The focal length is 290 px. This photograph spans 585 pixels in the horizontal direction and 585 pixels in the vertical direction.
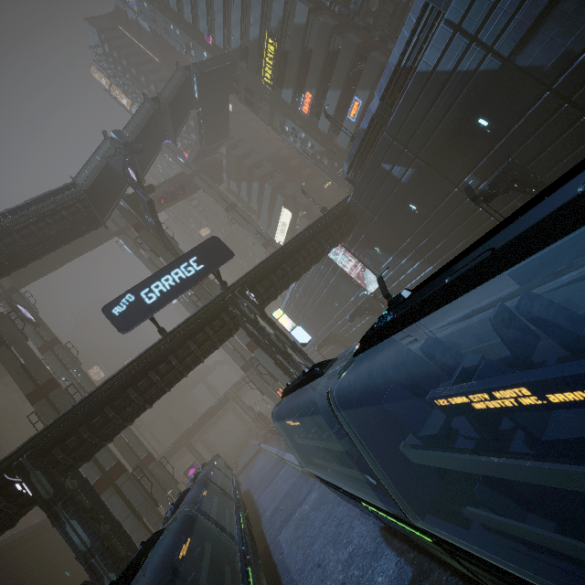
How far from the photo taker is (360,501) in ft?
27.1

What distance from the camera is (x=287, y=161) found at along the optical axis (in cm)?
5441

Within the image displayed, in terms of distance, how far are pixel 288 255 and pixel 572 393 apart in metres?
20.5

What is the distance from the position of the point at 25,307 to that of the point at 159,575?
125 ft

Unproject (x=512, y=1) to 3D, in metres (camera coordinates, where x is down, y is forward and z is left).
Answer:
(-12.22, 12.28, -9.23)

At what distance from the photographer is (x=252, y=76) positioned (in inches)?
1587

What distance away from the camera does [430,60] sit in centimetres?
1539

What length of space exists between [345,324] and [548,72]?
29644mm

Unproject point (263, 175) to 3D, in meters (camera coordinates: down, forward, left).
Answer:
(-20.83, 51.88, 5.11)

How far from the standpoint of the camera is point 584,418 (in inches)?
97.4

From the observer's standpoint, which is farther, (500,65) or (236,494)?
(236,494)

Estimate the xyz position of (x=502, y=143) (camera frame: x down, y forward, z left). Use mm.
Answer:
(-7880, 15422, -11060)

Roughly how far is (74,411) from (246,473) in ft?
125

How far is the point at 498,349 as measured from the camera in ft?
15.7

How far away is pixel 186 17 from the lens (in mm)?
38062

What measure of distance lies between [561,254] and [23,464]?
21.7 metres

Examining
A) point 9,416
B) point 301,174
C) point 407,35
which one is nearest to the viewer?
point 407,35

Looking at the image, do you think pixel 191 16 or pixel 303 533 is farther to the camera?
pixel 191 16

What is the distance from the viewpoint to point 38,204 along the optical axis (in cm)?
2447

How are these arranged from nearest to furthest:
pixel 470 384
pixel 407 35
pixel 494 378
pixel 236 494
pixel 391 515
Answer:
pixel 494 378 → pixel 470 384 → pixel 391 515 → pixel 407 35 → pixel 236 494

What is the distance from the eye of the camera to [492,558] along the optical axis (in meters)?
3.99

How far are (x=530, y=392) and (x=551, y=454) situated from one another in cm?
150

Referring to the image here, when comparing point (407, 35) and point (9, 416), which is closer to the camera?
point (407, 35)
